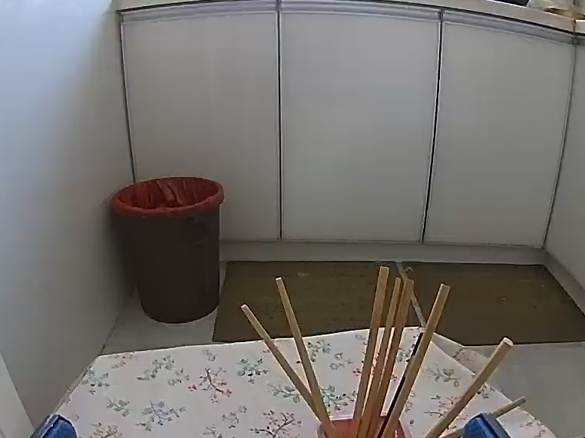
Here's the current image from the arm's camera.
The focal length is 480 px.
1. left or right: which way must the red-rimmed waste bin located at 167,219 shift to be centred horizontally in the frame?
right
2. Given a maximum jaw aperture of 12cm, is the red-rimmed waste bin located at 167,219 narrow enough to be grasped between the jaws?
no
